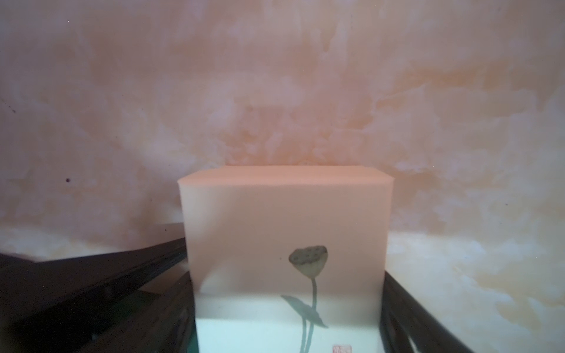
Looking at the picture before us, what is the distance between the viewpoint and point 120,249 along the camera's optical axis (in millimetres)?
149

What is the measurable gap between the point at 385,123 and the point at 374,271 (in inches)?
2.83

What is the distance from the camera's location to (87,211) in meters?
0.146

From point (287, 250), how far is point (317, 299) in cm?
2.3

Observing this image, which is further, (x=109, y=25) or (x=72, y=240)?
(x=72, y=240)

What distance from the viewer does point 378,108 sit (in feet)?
0.355

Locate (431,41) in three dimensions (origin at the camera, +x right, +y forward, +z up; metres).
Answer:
(0.074, 0.099, 0.061)

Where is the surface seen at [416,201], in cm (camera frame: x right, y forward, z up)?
(7.7, 11.5, -1.7)

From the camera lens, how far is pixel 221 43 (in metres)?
0.112

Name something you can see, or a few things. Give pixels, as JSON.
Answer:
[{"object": "white box", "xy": [284, 232]}]

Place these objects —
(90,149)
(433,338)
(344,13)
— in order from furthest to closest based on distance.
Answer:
(90,149)
(344,13)
(433,338)

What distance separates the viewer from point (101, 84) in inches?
4.94

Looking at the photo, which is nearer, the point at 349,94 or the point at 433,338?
the point at 433,338

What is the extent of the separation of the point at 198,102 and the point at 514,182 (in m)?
0.183

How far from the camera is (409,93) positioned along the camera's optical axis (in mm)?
105

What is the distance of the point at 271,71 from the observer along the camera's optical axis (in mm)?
111

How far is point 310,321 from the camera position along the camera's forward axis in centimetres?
8.3

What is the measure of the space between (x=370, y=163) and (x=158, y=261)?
129 millimetres
